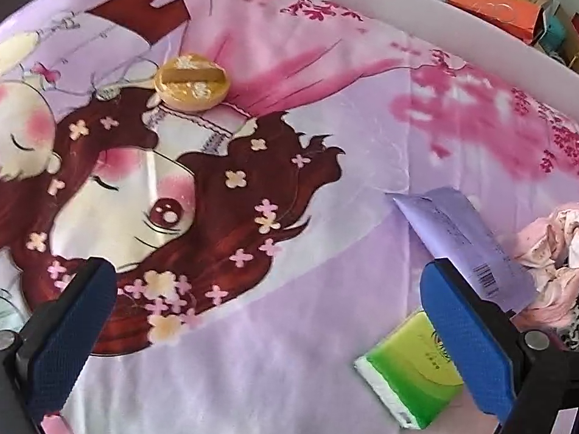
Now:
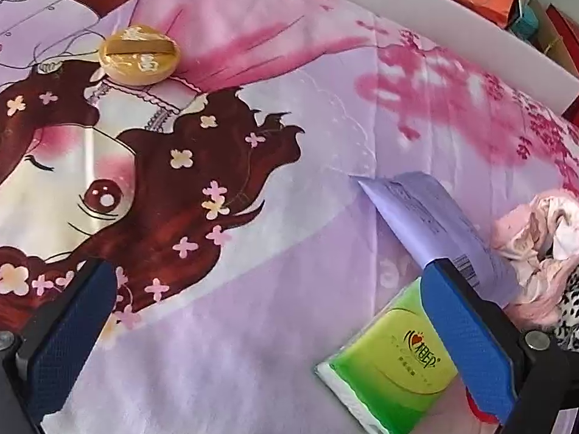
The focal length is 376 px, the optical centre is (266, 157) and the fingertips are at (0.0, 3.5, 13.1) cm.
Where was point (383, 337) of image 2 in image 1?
[412, 335]
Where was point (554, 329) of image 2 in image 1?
[568, 332]
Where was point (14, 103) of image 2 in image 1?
[76, 127]
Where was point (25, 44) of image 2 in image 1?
[82, 71]
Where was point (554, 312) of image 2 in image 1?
[568, 316]
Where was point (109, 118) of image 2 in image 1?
[168, 141]
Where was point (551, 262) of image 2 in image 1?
[566, 270]
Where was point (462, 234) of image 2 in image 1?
[485, 245]
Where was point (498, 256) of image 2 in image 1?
[517, 265]
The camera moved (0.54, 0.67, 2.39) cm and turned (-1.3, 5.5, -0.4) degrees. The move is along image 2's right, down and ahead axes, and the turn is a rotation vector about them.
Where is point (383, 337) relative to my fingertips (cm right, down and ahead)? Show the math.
Same point in image 1: (412, 335)
Lens distortion: too large to triangulate
Depth by eye ~ 13.1 cm
Right of the camera ~ 4.6 cm
Down from the camera ~ 7.1 cm
From the fingertips = (right, down, depth) - fingertips = (4.6, 7.1, 13.1) - (0.0, 3.5, 13.1) = (4.6, 3.6, 0.0) cm
Would the fingertips close on that exact spot? no
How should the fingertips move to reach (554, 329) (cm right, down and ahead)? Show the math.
Same point in image 1: (568, 332)
Lens distortion: too large to triangulate
Depth by eye ~ 14.4 cm
Right of the camera ~ 15.8 cm
Down from the camera ~ 9.5 cm
From the fingertips = (right, down, depth) - fingertips = (15.8, 9.5, 14.4) - (0.0, 3.5, 13.1) = (15.8, 6.0, 1.3) cm
Would the fingertips close on that exact spot? no
